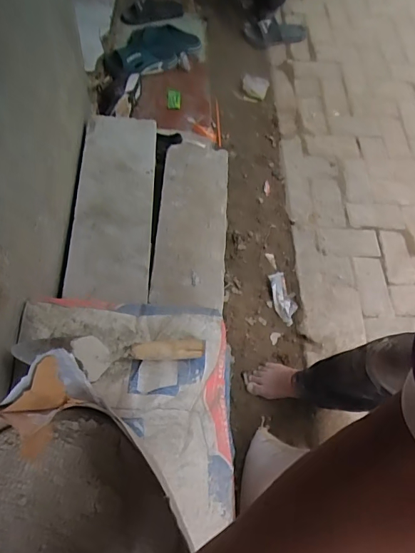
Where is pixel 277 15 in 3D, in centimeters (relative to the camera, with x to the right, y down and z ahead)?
(26.5, -99.7, 159.8)

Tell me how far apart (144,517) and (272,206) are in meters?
1.147

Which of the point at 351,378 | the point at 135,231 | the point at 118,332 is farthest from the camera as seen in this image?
the point at 135,231

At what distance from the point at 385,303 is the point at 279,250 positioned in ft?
1.155

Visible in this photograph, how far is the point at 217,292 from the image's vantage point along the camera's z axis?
3.638ft

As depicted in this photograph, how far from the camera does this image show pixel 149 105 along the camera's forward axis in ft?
4.742

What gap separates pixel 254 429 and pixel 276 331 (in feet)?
0.920

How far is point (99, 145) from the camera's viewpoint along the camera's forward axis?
1.118 meters

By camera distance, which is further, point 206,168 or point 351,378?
point 206,168

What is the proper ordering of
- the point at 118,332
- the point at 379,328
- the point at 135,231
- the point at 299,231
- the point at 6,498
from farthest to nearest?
the point at 299,231, the point at 379,328, the point at 135,231, the point at 118,332, the point at 6,498

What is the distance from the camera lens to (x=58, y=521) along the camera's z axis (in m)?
0.334

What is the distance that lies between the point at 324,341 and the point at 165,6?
4.719 ft

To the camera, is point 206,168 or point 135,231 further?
point 206,168

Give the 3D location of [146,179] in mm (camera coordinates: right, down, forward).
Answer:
(-162, -259, 1116)

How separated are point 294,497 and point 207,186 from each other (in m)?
1.053

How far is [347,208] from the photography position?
1.387 metres

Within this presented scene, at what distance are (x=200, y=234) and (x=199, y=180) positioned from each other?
176 mm

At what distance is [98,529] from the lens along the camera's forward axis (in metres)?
0.335

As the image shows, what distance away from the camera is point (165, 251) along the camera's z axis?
1127 mm

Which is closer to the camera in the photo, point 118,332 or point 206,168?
point 118,332

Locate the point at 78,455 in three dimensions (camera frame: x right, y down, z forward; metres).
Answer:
(-0.109, 0.151, 0.354)

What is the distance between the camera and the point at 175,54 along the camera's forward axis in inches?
62.06

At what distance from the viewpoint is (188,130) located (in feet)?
4.693
